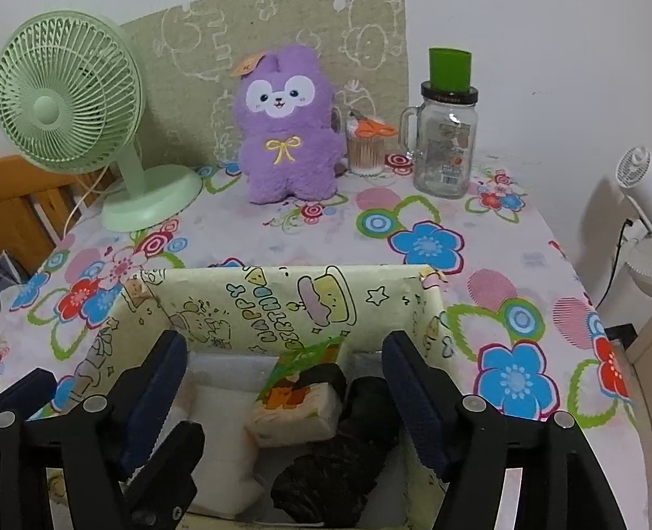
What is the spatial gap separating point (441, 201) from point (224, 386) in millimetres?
334

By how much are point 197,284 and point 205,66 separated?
405 millimetres

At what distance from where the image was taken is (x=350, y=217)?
1.302 ft

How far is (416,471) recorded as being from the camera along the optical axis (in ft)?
0.52

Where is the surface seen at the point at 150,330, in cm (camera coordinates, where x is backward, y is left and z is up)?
(-20.6, 11.9, -4.7)

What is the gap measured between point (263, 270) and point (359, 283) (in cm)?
5.7

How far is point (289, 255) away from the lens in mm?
355

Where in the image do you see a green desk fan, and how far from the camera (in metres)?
[68,109], 0.251 metres

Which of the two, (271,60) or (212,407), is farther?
(271,60)

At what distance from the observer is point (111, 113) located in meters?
0.28

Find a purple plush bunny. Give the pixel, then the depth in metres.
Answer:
[287, 126], 0.384 metres

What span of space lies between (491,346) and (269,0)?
500 mm

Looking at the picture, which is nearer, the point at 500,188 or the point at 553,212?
the point at 500,188

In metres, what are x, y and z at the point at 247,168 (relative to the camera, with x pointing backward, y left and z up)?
(-0.413, 0.100, 0.124)

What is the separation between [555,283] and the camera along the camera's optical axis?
295 millimetres

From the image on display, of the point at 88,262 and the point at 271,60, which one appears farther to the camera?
the point at 271,60

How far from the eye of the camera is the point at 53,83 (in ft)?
0.74

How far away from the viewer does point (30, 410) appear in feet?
0.33

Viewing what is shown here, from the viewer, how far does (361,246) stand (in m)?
0.36
